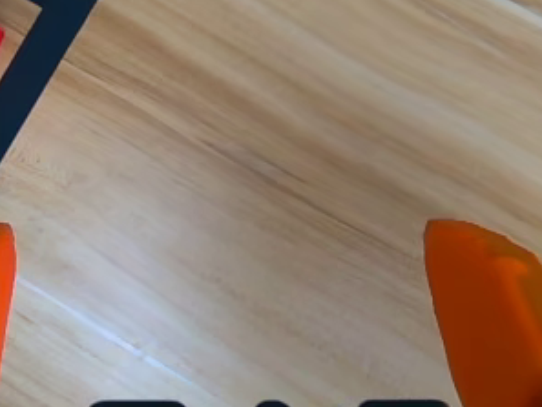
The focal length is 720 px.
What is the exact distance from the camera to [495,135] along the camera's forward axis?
0.33 meters

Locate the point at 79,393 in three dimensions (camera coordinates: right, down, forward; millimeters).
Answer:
(-87, 86, 318)

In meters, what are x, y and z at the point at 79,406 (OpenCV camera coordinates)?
(-0.087, 0.092, 0.318)

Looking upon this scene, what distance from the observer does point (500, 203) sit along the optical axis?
0.33m

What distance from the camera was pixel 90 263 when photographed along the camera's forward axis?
12.52 inches

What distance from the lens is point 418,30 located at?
326 millimetres

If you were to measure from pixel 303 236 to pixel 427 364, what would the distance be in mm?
79

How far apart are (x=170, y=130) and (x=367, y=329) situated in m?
0.12

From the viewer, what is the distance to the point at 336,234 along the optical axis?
32.4 cm

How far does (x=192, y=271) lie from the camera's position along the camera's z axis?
32.1cm

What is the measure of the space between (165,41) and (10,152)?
0.09 meters

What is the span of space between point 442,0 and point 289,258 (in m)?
0.13

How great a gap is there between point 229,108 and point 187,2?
52mm

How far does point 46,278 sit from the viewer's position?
12.48 inches

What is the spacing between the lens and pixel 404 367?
1.068 feet

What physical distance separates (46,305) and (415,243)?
16.8cm

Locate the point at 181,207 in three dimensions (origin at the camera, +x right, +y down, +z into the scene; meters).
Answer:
(-0.041, 0.002, 0.320)

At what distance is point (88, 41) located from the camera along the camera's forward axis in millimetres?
318
